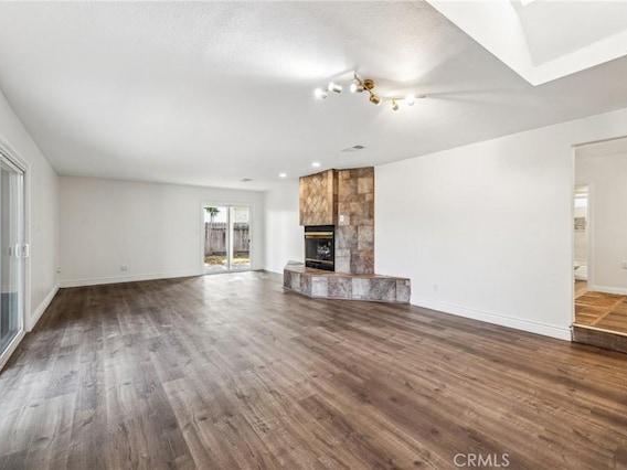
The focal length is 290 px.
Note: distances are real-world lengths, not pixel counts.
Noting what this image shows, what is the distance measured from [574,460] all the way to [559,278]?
238cm

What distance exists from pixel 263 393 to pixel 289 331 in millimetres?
1395

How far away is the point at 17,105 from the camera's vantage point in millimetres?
2958

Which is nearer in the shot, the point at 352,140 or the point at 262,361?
the point at 262,361

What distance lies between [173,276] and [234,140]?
539cm

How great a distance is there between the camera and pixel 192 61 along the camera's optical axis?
2124mm

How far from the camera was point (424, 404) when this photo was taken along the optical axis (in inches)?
82.8

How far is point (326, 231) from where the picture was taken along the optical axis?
630 centimetres

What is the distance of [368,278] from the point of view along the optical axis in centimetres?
529

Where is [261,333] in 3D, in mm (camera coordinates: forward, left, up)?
(3625, 634, -1211)

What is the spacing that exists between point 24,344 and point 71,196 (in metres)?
4.65

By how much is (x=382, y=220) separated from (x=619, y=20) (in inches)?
150

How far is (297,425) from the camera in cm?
192

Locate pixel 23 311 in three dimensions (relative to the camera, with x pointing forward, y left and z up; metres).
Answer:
(3.70, 3.49, -0.93)

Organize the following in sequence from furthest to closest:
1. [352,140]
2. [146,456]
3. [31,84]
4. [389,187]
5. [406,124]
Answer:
[389,187]
[352,140]
[406,124]
[31,84]
[146,456]

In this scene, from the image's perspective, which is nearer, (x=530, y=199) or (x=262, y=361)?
(x=262, y=361)

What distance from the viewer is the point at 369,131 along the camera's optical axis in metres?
3.63

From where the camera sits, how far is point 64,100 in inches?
112

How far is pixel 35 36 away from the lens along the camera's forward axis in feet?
6.24

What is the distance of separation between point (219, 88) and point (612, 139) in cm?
402

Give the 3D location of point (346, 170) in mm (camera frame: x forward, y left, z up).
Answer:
(5914, -673, 1307)

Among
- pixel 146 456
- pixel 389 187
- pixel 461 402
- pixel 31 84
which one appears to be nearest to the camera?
pixel 146 456

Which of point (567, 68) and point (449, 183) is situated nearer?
point (567, 68)
